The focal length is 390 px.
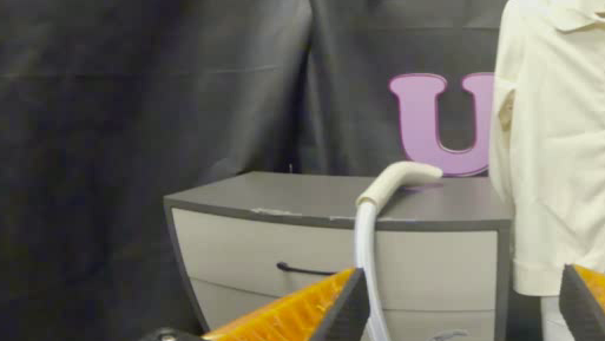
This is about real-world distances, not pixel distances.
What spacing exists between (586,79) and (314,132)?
2.148 ft

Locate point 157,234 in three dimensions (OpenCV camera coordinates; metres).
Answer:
(-0.287, 0.140, 0.688)

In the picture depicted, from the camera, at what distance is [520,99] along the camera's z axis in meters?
0.509

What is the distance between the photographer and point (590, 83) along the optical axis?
46.2cm

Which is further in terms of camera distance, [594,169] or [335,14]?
[335,14]

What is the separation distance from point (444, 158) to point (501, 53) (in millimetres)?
456

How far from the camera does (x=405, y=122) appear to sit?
3.138ft

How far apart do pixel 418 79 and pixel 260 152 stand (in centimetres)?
44.1

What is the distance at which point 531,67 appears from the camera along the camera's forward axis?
0.499 m

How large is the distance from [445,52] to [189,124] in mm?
630

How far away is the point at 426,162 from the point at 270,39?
1.735 ft

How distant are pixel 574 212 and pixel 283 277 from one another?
451 millimetres

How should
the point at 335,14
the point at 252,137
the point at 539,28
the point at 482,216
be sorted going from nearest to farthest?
1. the point at 482,216
2. the point at 539,28
3. the point at 252,137
4. the point at 335,14

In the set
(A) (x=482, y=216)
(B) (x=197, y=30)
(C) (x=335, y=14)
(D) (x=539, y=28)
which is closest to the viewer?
(A) (x=482, y=216)

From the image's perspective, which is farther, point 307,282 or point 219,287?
point 219,287

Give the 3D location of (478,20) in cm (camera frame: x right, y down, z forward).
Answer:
(40.9, -42.3, 80.4)

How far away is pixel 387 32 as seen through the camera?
905mm

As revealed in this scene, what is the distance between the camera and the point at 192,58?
2.385 feet

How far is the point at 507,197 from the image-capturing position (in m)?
0.569

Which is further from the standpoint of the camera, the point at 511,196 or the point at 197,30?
the point at 197,30

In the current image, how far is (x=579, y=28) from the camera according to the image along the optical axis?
1.483ft

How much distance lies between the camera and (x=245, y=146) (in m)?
0.830

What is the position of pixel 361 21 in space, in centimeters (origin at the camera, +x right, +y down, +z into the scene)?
(13.2, -43.5, 92.6)
